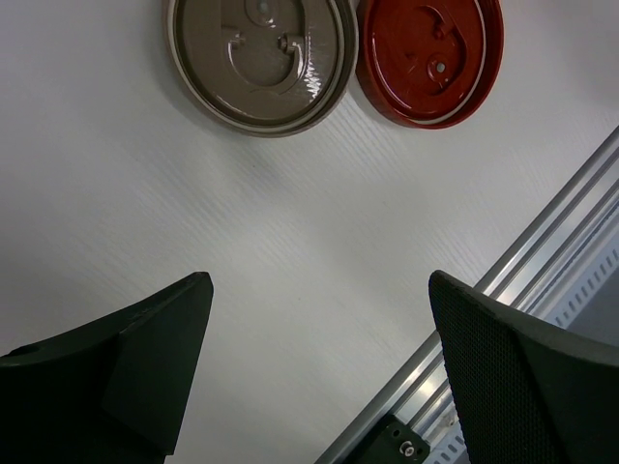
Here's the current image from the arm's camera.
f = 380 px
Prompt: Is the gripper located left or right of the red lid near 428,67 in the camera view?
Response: left

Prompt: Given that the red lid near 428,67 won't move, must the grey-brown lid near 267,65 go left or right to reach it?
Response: right

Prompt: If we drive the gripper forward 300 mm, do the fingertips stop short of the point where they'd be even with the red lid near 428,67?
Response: no

